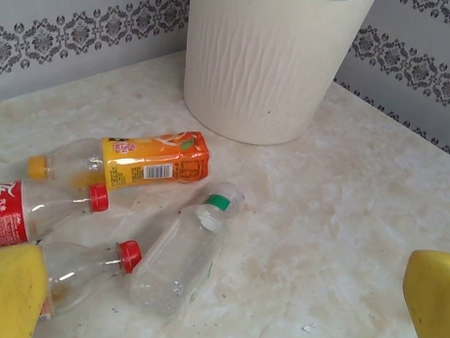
Q: Getting the red-cap bottle at pixel (x=87, y=265) to the orange bottle at pixel (x=156, y=161) means moving it which way on screen, right or left?
A: right
Q: Relative to the red-label bottle at pixel (x=4, y=217), is the bin at pixel (x=268, y=55) up or down in the image?
A: up
Q: Consider the red-label bottle at pixel (x=4, y=217). Is the bin at pixel (x=268, y=55) to its right or its left in the image?
A: right
Q: With respect to the picture, does the red-label bottle at pixel (x=4, y=217) head down or up to reach the orange bottle at pixel (x=156, y=161)?
A: up
Q: Which direction in the image should the green-label bottle at pixel (x=185, y=251) move to be in line with the gripper? Say right or left.
A: right
Q: To place the orange bottle at pixel (x=156, y=161) at the red-cap bottle at pixel (x=87, y=265), would a person move it down or up in the picture?
A: down
Q: Image-space vertical direction needed to move the green-label bottle at pixel (x=185, y=251) onto the orange bottle at pixel (x=156, y=161): up or down?
A: up
